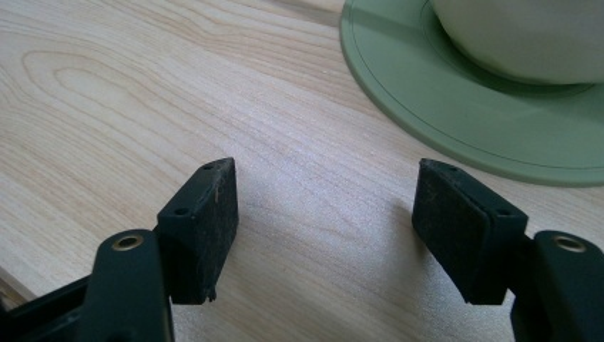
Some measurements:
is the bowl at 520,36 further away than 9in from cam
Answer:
nope
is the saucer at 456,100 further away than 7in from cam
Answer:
nope
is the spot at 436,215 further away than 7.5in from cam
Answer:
nope
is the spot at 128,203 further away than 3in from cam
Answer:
yep
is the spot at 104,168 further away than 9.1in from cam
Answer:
nope
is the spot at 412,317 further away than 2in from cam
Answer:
yep
